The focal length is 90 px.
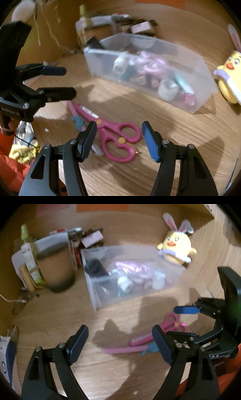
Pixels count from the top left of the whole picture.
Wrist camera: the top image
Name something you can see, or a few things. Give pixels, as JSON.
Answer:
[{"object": "pink rope", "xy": [150, 63]}, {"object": "clear plastic bin", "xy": [202, 90]}]

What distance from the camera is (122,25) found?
0.261 metres

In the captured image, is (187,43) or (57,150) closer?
(57,150)

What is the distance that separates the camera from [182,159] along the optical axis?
55 millimetres

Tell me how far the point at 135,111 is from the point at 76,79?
0.174 metres

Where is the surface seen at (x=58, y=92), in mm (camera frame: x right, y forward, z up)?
(-74, 95, 7)

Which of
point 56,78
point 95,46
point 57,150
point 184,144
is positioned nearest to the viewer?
point 57,150

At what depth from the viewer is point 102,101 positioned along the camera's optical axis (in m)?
0.174

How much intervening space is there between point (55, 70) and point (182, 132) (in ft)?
0.861

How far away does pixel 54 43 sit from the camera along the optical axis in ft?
0.959

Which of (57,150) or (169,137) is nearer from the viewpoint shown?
(57,150)

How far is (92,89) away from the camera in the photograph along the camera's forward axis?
7.73 inches

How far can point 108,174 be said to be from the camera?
3.65 inches

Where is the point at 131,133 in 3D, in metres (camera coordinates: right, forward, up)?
(0.017, 0.131, -0.053)

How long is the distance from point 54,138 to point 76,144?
0.102 m

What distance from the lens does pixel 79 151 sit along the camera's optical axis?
0.061 metres

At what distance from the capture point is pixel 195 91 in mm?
111

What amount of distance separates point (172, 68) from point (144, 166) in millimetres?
140
